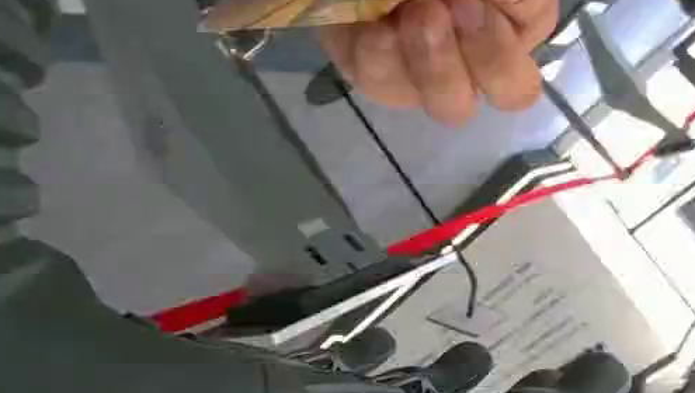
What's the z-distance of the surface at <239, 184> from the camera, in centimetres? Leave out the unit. 120.3
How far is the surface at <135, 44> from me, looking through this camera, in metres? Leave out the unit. 1.305
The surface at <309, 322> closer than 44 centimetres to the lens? Nope.
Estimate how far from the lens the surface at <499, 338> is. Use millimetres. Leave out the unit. 5299
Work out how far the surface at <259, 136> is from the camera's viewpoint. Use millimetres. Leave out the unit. 1299
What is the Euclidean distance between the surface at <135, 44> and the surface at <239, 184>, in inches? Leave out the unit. 14.4
